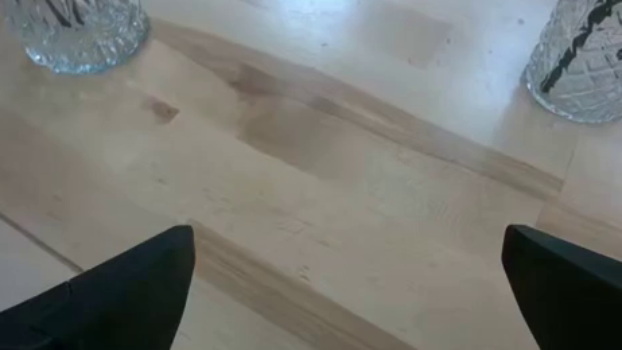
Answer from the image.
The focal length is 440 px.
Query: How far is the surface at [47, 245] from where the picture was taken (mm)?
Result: 184 mm
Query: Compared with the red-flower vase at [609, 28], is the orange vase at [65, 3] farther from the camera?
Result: yes
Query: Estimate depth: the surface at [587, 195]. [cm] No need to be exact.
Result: 19 cm
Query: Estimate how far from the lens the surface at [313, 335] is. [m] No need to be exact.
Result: 0.16 m
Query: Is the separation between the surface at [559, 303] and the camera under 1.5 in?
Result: no
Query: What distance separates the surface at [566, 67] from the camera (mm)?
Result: 201 mm
